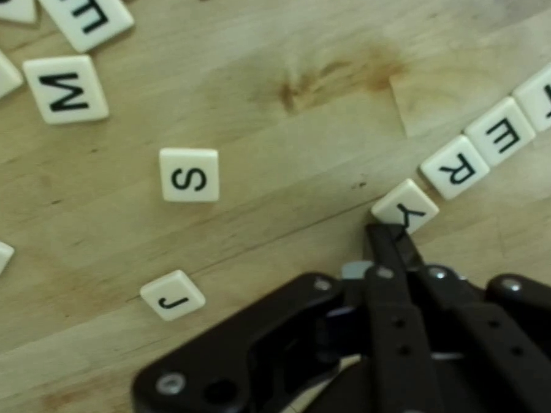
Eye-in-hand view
camera-to-surface at column 184, row 80 distance:
14.0 cm
distance between the surface at column 461, row 23 and the surface at column 396, row 122:
3.5 cm
spatial distance the surface at column 244, row 398 to the surface at column 119, row 57:
10.3 cm
measured distance the surface at column 146, row 258 to the surface at column 184, row 80:
7.1 cm
